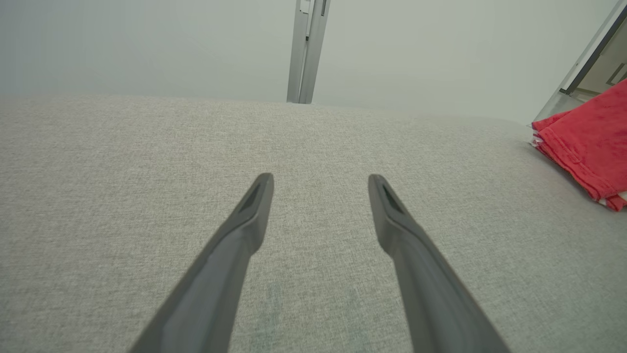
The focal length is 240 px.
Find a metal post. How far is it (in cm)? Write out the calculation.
Pixel: (307, 48)
Edges: (292, 48), (320, 53)
Span in the image = sqrt((320 - 292)^2 + (53 - 48)^2) = 28 px
True span ≈ 7.6 cm
Distance = focal length * true span / span in the image = 240 * 7.6 / 28 = 65.1 cm
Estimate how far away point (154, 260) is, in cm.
14.6
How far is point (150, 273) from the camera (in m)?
0.140
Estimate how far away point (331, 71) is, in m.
0.665
